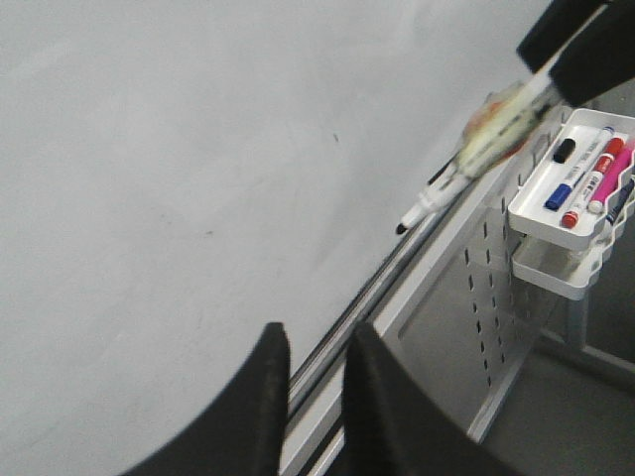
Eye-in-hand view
So how far away from us is the spot at (47, 340) in this picture?
Answer:
17.5 cm.
Is the spot at (493, 120) nearer to the camera than the marker basket @ (571, 213), or the other way round?
Answer:
The spot at (493, 120).
how far is it the marker basket @ (571, 213) to the spot at (137, 63)
Answer:
47.5 cm.
how far the spot at (398, 207) from the spot at (47, 340)
Answer:
22.8 cm.
